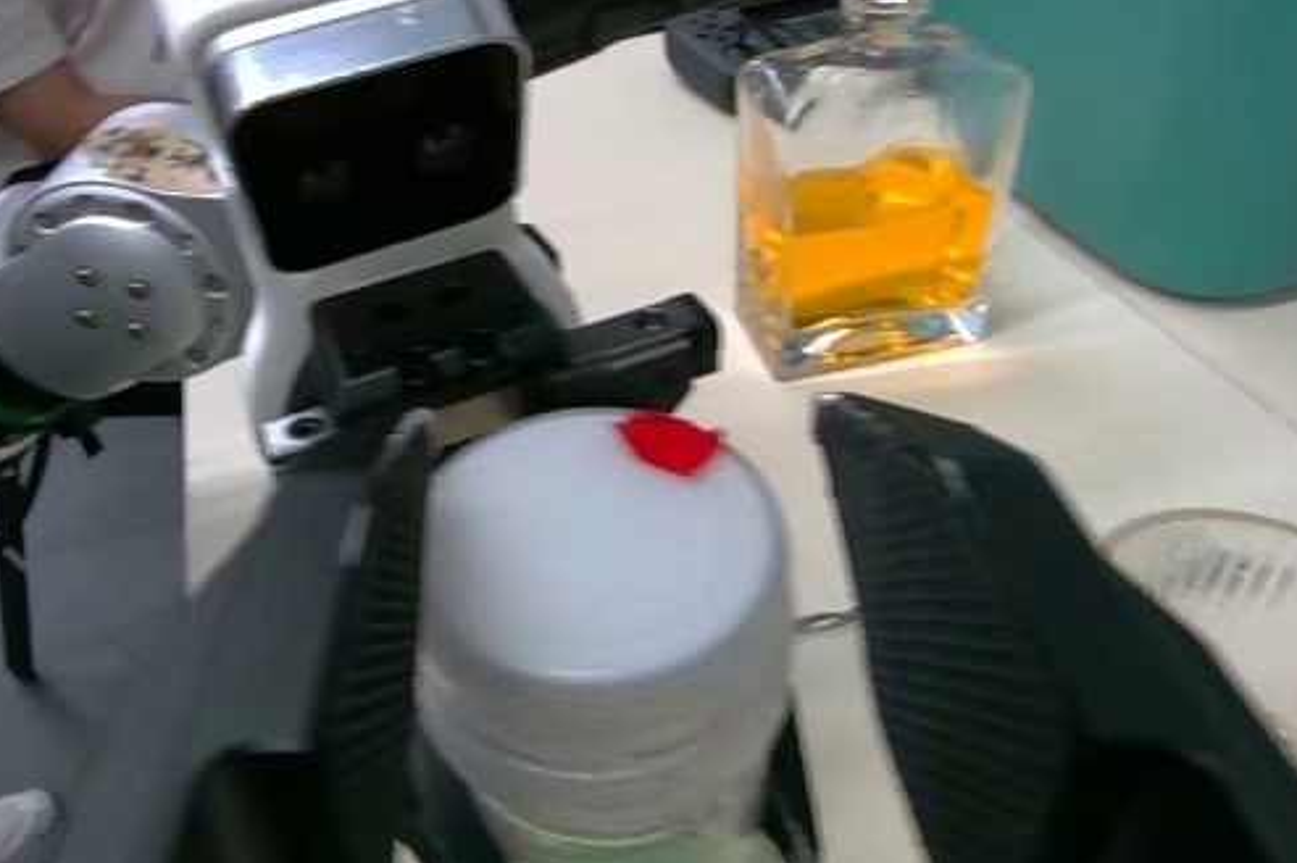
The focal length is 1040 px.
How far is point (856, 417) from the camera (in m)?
0.09
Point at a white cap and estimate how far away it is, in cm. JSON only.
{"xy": [609, 614], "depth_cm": 9.9}
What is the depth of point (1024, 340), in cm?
41.5
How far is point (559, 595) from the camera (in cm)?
10.1
